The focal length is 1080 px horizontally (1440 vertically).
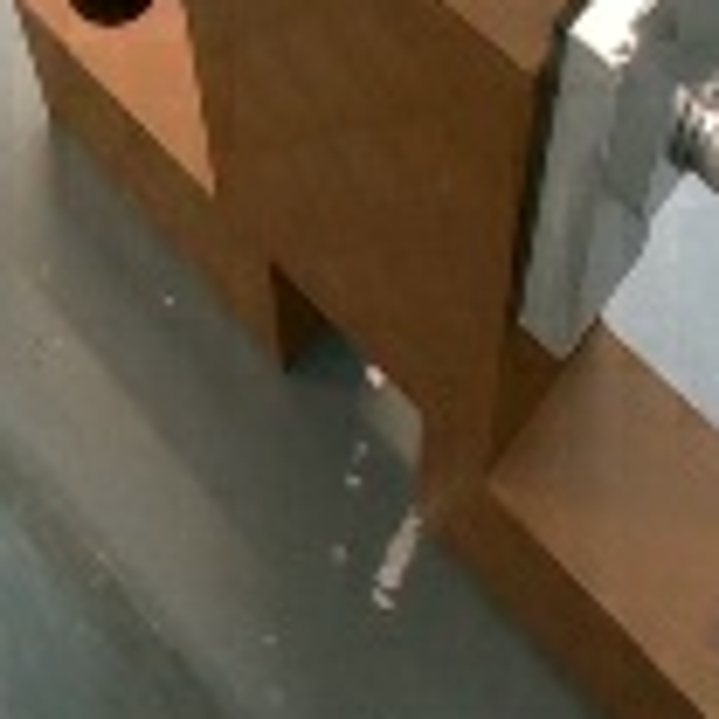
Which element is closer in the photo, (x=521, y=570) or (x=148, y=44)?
(x=521, y=570)

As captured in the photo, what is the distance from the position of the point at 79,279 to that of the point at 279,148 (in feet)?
0.25

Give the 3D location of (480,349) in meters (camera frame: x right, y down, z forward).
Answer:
(0.016, -0.001, 0.146)

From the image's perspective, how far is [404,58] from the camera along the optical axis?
12.2cm

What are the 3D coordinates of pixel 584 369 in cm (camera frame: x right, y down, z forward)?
(3.6, 0.1, 17.6)

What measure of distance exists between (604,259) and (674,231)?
0.10m

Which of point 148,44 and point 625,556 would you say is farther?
point 148,44

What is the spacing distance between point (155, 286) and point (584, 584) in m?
0.10

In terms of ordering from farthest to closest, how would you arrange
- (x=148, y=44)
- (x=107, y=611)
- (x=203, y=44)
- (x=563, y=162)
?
(x=148, y=44)
(x=107, y=611)
(x=203, y=44)
(x=563, y=162)

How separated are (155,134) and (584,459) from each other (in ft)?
0.29

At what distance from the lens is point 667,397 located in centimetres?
17.4

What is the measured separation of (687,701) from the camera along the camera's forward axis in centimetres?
15.6

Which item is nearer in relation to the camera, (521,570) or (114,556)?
(521,570)

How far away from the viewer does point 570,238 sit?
0.402 ft

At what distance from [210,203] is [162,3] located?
0.04 metres

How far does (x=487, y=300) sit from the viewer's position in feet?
0.45

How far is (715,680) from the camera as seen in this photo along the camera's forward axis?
0.16 m

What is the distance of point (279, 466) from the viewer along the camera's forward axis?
0.668ft

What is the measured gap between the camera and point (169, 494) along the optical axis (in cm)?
20.2

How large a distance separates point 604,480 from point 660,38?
0.07 metres

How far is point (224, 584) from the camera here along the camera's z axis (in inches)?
7.67

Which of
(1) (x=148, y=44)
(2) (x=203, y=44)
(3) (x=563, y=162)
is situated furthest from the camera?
(1) (x=148, y=44)

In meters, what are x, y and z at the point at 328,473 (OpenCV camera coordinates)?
(-0.006, 0.016, 0.203)
